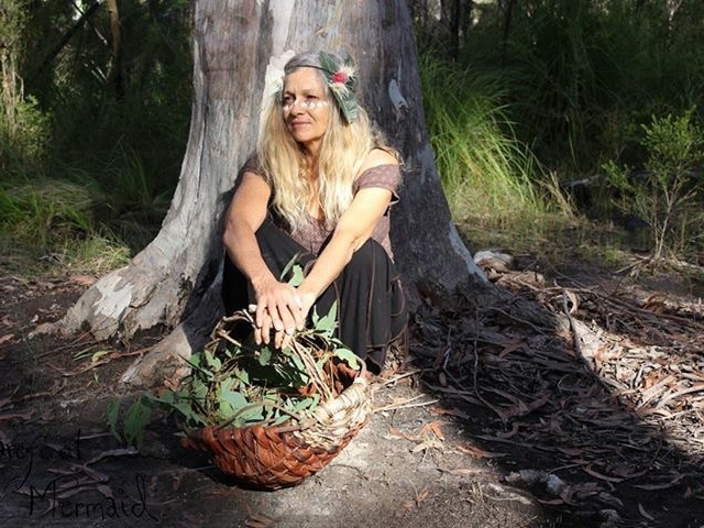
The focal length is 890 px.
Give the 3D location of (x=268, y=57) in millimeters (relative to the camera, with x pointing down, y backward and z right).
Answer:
(-891, -3837, -359)

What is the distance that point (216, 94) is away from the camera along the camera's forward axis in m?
3.98

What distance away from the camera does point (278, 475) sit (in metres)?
2.75

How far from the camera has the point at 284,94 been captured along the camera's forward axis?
133 inches

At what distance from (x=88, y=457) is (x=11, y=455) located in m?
0.29

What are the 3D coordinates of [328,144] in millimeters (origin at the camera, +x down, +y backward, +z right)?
(-452, -3368, -90)

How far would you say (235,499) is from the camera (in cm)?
289

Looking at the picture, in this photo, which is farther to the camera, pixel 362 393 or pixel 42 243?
pixel 42 243

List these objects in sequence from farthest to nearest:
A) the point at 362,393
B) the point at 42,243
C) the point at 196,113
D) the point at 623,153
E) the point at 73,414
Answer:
1. the point at 623,153
2. the point at 42,243
3. the point at 196,113
4. the point at 73,414
5. the point at 362,393

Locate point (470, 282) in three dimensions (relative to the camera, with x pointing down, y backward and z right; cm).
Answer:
(9, -426, 57)

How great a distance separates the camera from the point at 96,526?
274 centimetres

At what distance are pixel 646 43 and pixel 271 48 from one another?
4939mm

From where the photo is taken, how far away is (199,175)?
13.5ft

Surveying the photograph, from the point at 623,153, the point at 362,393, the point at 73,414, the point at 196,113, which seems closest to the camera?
the point at 362,393

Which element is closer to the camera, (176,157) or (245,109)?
(245,109)

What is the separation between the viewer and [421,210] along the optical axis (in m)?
4.23

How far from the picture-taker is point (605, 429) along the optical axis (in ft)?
11.3

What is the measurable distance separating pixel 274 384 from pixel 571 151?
187 inches

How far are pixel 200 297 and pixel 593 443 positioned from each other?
1855mm

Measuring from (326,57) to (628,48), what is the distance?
502 cm

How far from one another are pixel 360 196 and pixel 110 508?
1394 mm

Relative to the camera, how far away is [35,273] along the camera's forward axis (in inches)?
209

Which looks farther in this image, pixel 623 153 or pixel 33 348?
pixel 623 153
